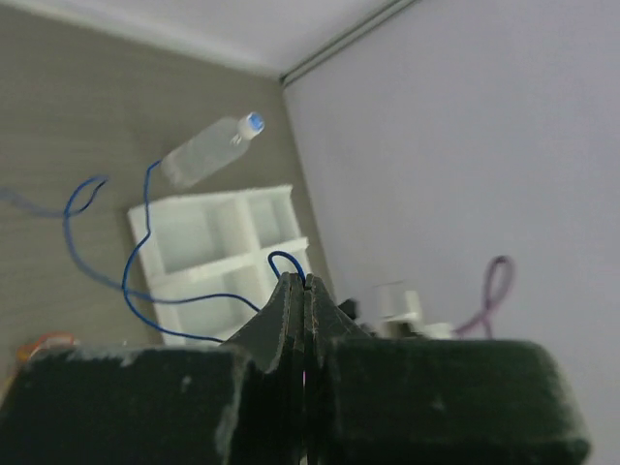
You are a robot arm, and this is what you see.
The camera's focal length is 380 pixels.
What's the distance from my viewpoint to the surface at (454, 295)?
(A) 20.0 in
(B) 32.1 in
(B) 32.1 in
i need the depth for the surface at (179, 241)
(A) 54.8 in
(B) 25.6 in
(B) 25.6 in
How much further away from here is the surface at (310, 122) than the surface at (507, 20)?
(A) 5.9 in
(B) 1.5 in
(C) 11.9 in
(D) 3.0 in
(C) 11.9 in
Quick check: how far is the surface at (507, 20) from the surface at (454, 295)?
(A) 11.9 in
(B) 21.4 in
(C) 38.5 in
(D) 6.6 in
(B) 21.4 in
